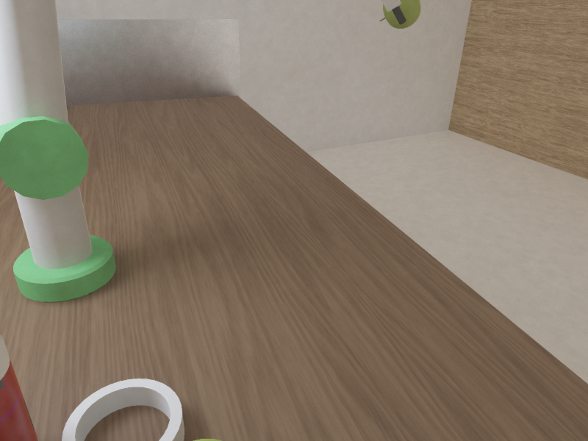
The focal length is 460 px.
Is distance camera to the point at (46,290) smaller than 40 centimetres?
no
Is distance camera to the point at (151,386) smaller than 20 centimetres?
no
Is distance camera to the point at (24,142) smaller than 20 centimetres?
no
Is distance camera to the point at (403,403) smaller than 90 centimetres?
yes
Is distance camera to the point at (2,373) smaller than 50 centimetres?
yes
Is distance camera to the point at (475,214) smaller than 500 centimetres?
yes
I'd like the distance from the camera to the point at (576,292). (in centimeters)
200.1 centimetres
